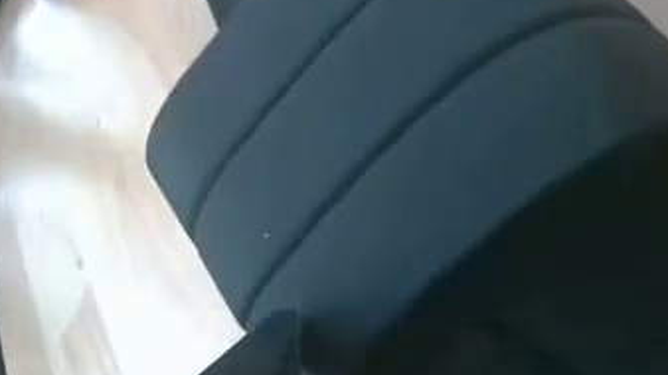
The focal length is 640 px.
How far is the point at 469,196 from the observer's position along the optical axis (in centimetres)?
9.6

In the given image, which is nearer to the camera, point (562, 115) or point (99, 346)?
point (562, 115)

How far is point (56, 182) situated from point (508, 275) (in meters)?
0.296

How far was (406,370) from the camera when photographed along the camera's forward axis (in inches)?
4.76

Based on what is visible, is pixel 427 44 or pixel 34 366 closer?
pixel 427 44

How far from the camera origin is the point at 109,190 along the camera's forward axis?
0.295 m

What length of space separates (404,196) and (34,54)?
41.1 centimetres

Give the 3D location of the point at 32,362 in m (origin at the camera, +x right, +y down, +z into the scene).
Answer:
(-0.149, 0.087, 0.310)

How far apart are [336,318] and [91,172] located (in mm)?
245

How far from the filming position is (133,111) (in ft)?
0.982

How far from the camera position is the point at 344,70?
116mm

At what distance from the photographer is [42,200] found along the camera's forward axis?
0.356 meters

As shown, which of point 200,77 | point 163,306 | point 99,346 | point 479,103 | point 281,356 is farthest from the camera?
point 99,346

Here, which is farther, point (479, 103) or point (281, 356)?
point (479, 103)

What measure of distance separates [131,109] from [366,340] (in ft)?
0.766

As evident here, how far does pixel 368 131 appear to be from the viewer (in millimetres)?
109

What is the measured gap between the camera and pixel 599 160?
0.090m

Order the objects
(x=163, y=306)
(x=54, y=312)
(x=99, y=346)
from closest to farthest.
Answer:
(x=163, y=306) → (x=99, y=346) → (x=54, y=312)

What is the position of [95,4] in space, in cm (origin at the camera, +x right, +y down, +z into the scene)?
(-13.8, -10.5, 37.6)

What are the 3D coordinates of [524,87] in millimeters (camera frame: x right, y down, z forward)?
(28, -15, 97)

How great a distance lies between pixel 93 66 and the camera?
1.150ft

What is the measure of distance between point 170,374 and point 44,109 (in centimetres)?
24.0
